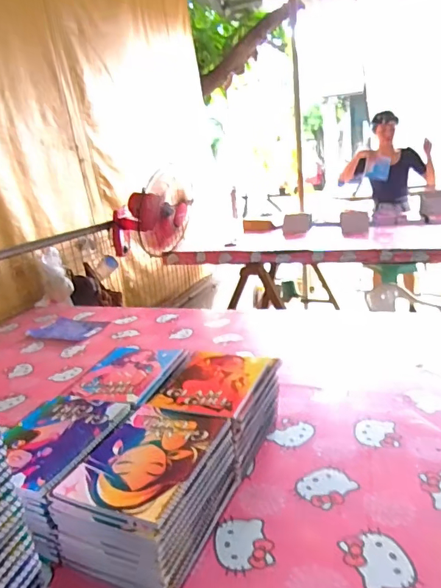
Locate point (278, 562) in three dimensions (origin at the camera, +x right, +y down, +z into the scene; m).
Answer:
(0.071, 0.326, 0.543)

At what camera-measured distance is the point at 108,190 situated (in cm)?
230.0

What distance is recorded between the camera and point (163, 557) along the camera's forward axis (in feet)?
1.584

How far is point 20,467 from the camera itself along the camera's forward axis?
584 millimetres

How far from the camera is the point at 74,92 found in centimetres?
220.7

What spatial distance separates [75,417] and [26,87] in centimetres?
176.7

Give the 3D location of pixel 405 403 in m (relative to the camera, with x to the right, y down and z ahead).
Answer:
(0.350, 0.206, 0.843)

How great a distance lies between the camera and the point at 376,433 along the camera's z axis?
764 mm

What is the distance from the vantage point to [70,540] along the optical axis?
1.788 feet

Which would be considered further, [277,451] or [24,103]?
[24,103]

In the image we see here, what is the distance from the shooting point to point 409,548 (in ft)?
1.792

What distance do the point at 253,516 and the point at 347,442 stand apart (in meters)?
0.220

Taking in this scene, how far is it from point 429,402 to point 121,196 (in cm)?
211.5

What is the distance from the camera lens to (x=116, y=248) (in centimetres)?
220.5

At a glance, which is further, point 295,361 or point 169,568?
point 295,361

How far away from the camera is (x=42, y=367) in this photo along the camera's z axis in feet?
3.839

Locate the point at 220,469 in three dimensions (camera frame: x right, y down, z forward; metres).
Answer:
(0.000, 0.241, 0.613)

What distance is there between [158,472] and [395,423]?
44.9 centimetres

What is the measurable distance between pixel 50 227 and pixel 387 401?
1.642m

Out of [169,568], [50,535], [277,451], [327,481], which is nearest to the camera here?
[169,568]

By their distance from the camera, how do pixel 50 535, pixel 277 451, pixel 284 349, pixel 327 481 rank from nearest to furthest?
1. pixel 50 535
2. pixel 327 481
3. pixel 277 451
4. pixel 284 349

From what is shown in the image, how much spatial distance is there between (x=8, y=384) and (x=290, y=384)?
2.281 ft
